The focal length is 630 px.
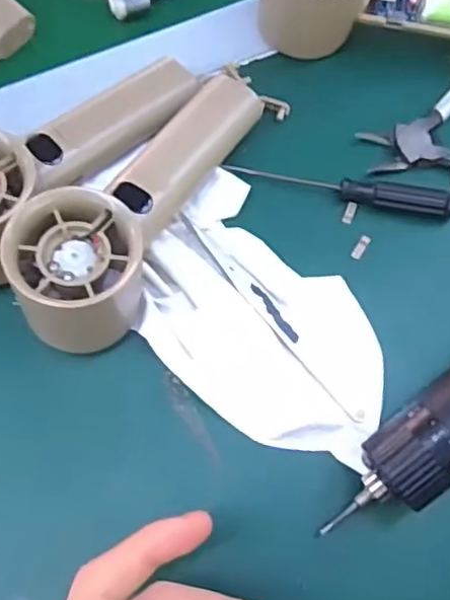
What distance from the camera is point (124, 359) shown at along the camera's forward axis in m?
0.30

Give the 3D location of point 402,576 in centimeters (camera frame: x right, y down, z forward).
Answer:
(7.5, 11.6, 28.3)

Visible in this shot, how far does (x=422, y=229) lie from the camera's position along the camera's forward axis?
0.33m

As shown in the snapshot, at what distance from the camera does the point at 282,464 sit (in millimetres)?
293

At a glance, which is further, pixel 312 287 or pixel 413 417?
pixel 312 287

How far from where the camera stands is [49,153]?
0.970ft

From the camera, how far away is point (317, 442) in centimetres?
29.3

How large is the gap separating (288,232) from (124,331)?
98mm

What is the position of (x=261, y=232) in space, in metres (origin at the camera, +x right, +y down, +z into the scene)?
(0.019, -0.035, 0.322)

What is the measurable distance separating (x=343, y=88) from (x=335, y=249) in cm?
10.2

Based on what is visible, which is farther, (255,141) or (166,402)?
(255,141)

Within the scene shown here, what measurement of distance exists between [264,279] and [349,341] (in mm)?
50

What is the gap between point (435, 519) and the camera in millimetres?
289

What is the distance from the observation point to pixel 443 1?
33.9 cm

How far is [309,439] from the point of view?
0.29 meters

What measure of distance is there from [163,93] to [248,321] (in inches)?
4.95

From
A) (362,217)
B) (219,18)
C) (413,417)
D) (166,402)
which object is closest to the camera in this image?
(413,417)

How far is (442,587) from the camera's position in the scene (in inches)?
11.03

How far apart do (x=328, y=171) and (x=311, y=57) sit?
2.99 inches

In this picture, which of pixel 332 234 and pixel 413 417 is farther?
pixel 332 234

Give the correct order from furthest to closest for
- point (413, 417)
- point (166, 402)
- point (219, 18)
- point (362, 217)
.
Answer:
point (219, 18)
point (362, 217)
point (166, 402)
point (413, 417)

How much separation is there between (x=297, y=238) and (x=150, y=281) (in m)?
0.08

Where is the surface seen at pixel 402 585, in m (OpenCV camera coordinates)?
(0.075, 0.120, 0.281)
